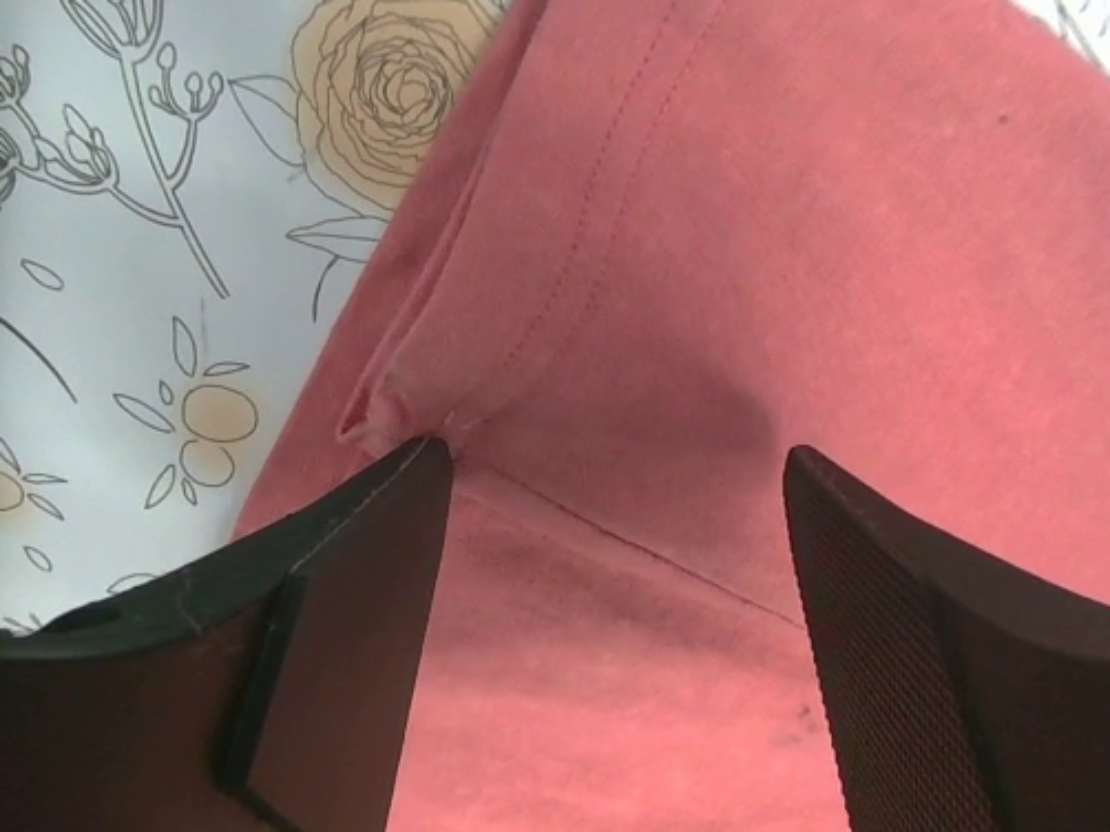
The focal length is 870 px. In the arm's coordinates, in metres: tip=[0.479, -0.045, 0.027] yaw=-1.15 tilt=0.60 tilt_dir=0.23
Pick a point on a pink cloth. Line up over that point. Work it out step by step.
Pink cloth: pixel (763, 189)
Going straight down, the gripper lands at: (604, 446)
Error right in the image ≈ 0.027 m
Error up in the image ≈ 0.045 m
Image right, in the arm's axes = (cos(yaw), sin(yaw)) = (cos(-1.15), sin(-1.15)) = (0.408, -0.913)
Image up, in the arm's axes = (-sin(yaw), cos(yaw)) = (0.913, 0.408)
Move = error right × image right + error up × image up = 0.027 × (0.408, -0.913) + 0.045 × (0.913, 0.408) = (0.052, -0.006) m
Goal = tip + move = (0.479, -0.045) + (0.052, -0.006) = (0.531, -0.051) m
Length of the move = √(0.052² + (-0.006)²) = 0.052 m
Lined up to begin with (within 0.02 m)? 0.052 ≥ 0.02, so no
